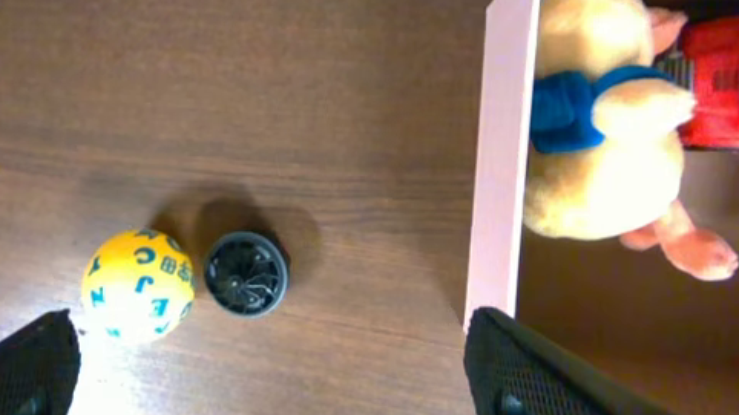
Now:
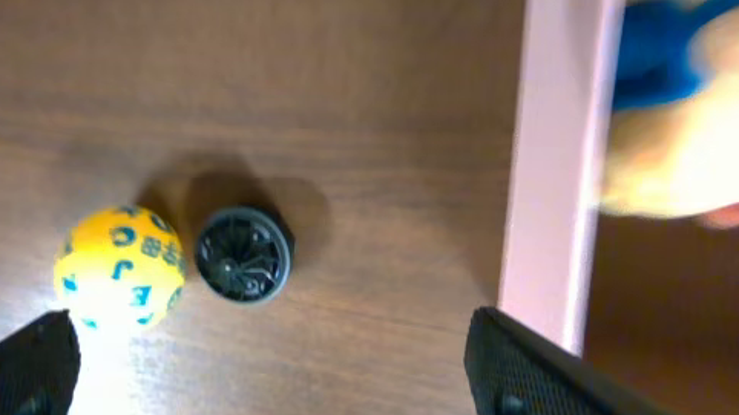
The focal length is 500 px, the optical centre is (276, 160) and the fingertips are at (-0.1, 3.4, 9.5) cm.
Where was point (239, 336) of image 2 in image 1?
[239, 346]
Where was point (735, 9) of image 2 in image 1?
[625, 82]
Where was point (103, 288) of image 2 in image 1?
[127, 300]
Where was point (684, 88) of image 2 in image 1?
[593, 139]
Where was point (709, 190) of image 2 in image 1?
[615, 216]
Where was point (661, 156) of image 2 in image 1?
[579, 190]
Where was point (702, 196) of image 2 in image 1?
[611, 221]
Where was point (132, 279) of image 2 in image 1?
[152, 292]
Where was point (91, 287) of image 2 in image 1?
[116, 298]
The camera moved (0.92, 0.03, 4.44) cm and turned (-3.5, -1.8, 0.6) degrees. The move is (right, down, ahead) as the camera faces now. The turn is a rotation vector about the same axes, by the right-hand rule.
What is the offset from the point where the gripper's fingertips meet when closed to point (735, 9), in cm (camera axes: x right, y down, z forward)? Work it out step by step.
Same point in image 1: (625, 82)
Lens distortion: small
Corrected for the turn = (625, 82) rotated by (3.5, 1.8, -0.6) degrees = (652, 44)
Shift in x = 652 - 735 = -83 px
Pixels from centre = 652 - 276 = 376 px
Depth = (focal length · move right - pixels from centre · move ahead) / shift = (500 · 0.92 - 376 · 4.44) / (-83) = (460 - 1669.44) / (-83) = -1209.44 / (-83) = 14.6 cm
Right of the camera ≈ 13.6 cm
Down from the camera ≈ -4.5 cm
From the fingertips = (right, down, depth) - fingertips = (13.6, -4.5, 14.6) - (-0.1, 3.4, 9.5) = (13.7, -7.9, 5.1) cm
Would the fingertips close on that exact spot? no
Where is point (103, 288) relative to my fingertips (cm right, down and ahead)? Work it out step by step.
Same point in image 1: (127, 300)
Lens distortion: small
Corrected for the turn = (127, 300) rotated by (3.5, 1.8, -0.6) degrees = (147, 268)
Shift in x = 147 - 103 = 44 px
Pixels from centre = 147 - 276 = -129 px
Depth = (focal length · move right - pixels from centre · move ahead) / shift = (500 · 0.92 - (-129) · 4.44) / 44 = (460 - (-572.76)) / 44 = 1032.76 / 44 = 23.5 cm
Right of the camera = (x - centre x) · depth / focal length = (103 - 276) · 23.5 / 500 = -8.1 cm
Down from the camera = (y - centre y) · depth / focal length = (288 - 160) · 23.5 / 500 = 6.0 cm
From the fingertips = (right, down, depth) - fingertips = (-8.1, 6.0, 23.5) - (-0.1, 3.4, 9.5) = (-8.0, 2.6, 14.0) cm
Would the fingertips close on that exact spot? no
